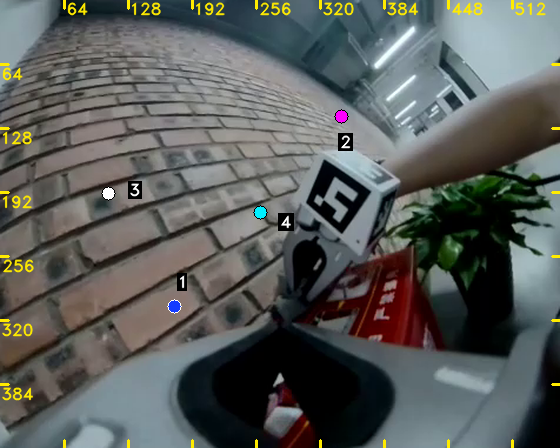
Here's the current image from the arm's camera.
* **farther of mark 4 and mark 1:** mark 4
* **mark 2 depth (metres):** 1.579
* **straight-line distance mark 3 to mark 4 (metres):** 0.279
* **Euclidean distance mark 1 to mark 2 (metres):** 1.954
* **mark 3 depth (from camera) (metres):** 0.207
